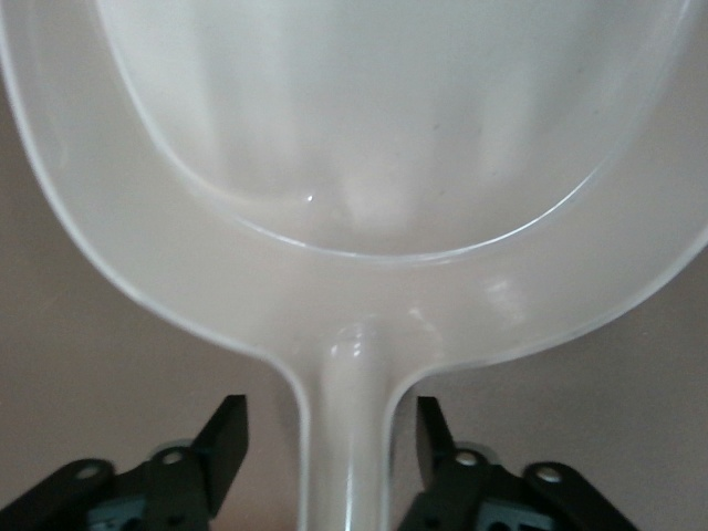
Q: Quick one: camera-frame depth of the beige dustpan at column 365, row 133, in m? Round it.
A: Its depth is about 0.16 m.
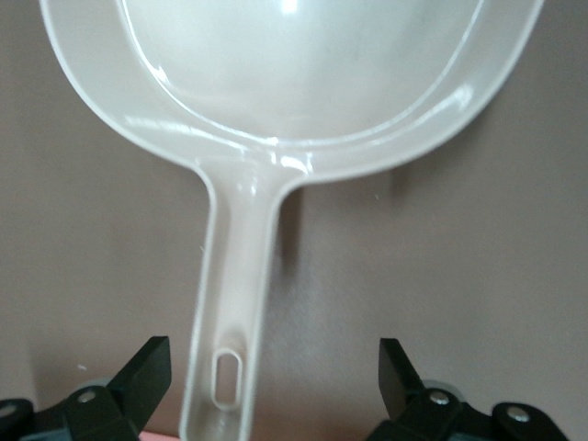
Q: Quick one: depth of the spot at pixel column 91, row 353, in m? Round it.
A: Its depth is about 0.27 m.
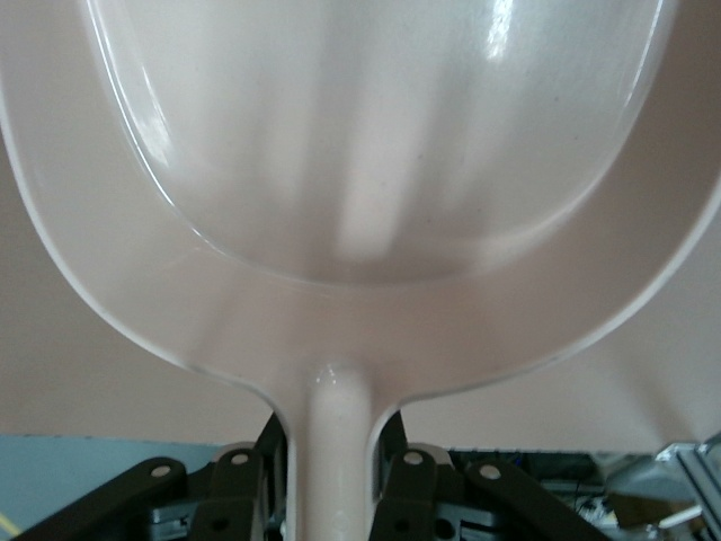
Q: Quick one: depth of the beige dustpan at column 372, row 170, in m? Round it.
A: Its depth is about 0.17 m.
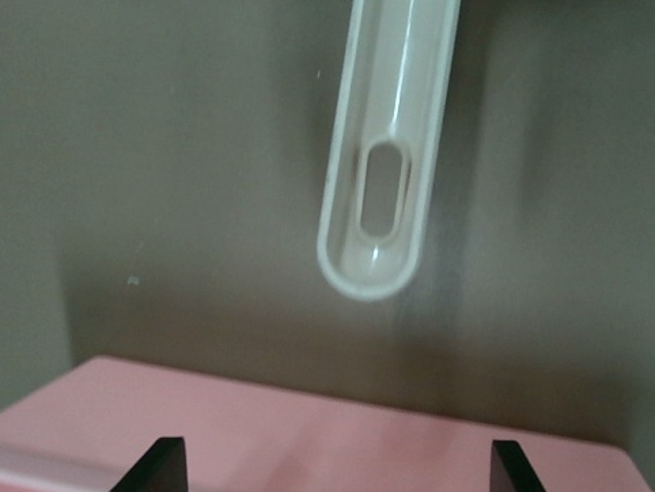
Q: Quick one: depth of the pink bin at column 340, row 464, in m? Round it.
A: Its depth is about 0.22 m.
